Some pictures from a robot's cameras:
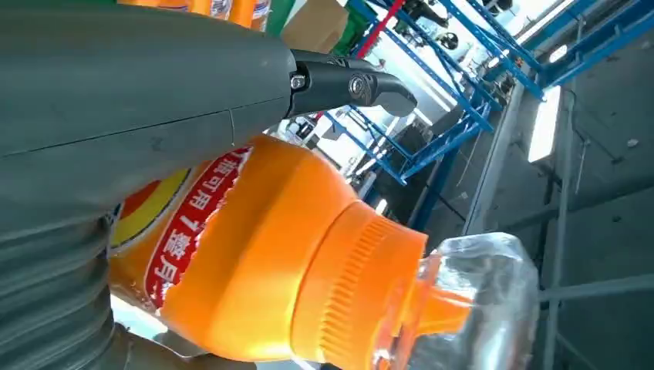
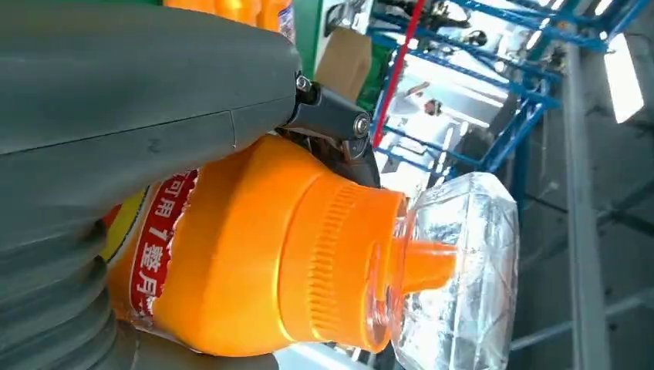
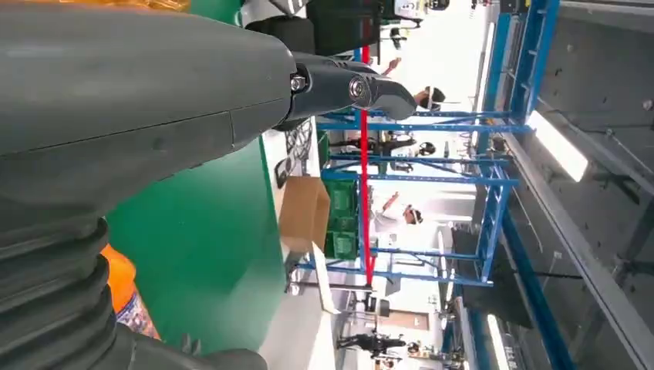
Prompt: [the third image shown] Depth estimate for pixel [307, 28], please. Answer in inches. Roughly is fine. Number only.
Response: 29

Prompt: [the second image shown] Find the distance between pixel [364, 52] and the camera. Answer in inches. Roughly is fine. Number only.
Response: 36

